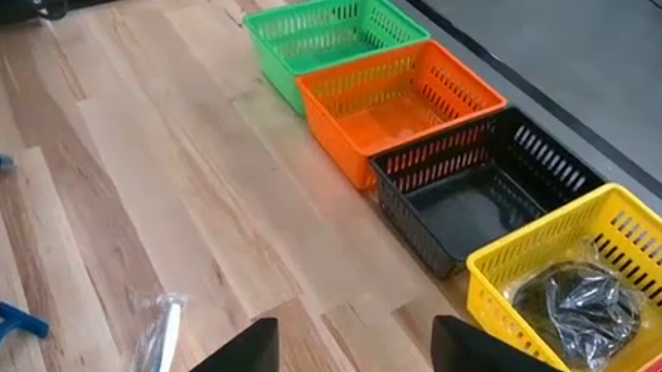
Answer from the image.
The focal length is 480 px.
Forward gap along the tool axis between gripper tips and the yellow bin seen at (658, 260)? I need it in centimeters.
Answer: About 22.9 centimeters
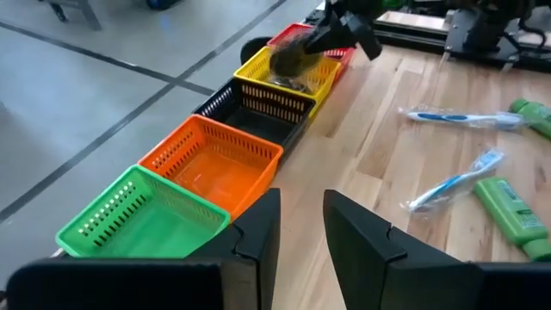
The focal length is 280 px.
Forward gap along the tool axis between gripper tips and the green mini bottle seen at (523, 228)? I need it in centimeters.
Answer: About 15.9 centimeters
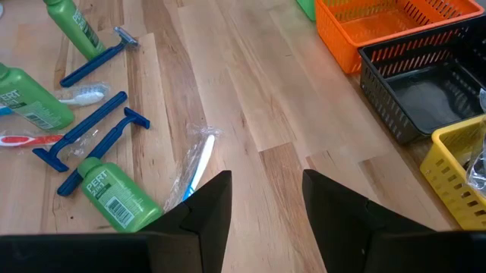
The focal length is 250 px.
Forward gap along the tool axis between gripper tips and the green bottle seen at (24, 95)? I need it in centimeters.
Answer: About 14.8 centimeters
